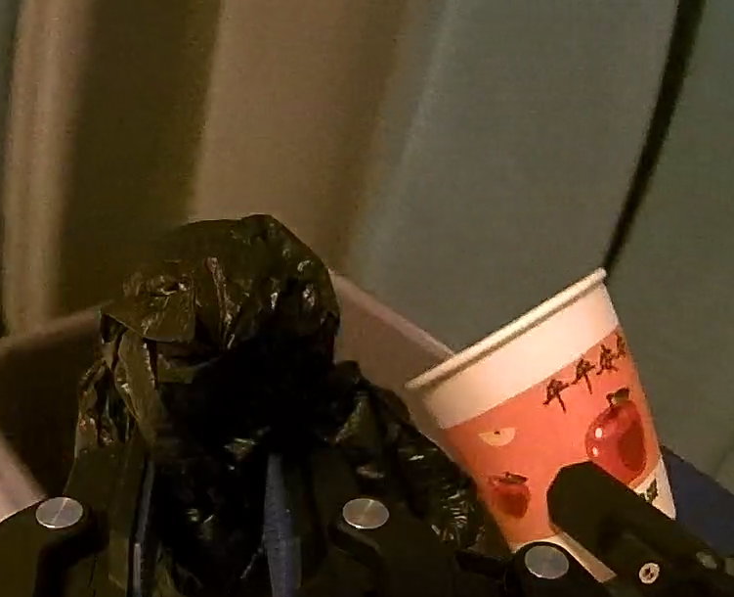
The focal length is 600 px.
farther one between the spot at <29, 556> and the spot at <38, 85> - the spot at <38, 85>
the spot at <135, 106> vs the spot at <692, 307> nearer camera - the spot at <692, 307>
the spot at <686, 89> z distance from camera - 24.3 centimeters
